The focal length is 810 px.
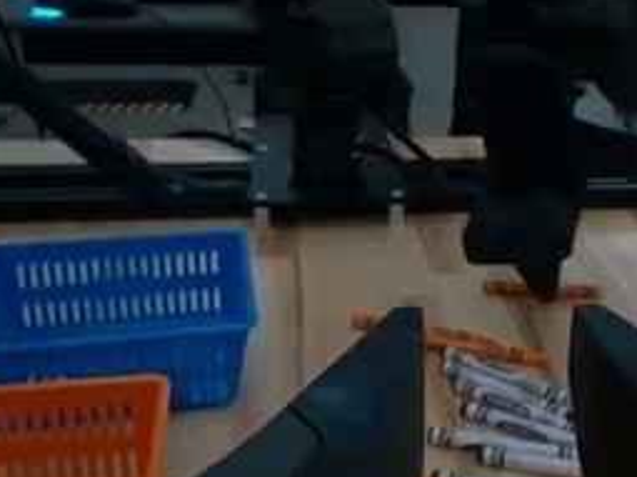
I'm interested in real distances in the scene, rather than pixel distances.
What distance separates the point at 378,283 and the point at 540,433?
0.18 metres

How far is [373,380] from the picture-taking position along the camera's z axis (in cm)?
8.1

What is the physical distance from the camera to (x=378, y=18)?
594mm

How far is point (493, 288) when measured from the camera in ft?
1.84

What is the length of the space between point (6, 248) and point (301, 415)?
0.46 meters

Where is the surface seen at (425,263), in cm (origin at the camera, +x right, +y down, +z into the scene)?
(8.1, 1.8, 59.7)

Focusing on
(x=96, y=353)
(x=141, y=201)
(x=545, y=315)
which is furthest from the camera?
(x=141, y=201)

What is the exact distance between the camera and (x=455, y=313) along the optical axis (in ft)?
1.75

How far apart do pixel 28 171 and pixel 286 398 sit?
0.35m

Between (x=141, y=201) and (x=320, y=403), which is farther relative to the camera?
(x=141, y=201)

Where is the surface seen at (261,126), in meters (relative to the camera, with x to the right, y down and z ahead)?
(-0.052, -0.106, 0.776)

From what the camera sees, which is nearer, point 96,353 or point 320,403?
point 320,403

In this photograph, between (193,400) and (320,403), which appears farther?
(193,400)

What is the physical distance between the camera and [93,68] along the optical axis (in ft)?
3.41

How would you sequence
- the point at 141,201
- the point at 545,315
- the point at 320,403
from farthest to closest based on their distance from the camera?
1. the point at 141,201
2. the point at 545,315
3. the point at 320,403

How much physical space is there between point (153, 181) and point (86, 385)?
29.6 centimetres

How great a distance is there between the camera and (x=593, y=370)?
0.09m

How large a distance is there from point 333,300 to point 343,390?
0.47 m

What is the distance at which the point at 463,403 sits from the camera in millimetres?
445

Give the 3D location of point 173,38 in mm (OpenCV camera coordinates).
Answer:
(-175, -247, 1021)

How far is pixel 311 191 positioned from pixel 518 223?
24.9 centimetres

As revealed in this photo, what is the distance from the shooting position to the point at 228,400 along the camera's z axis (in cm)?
45.3

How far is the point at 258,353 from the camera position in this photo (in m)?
0.50
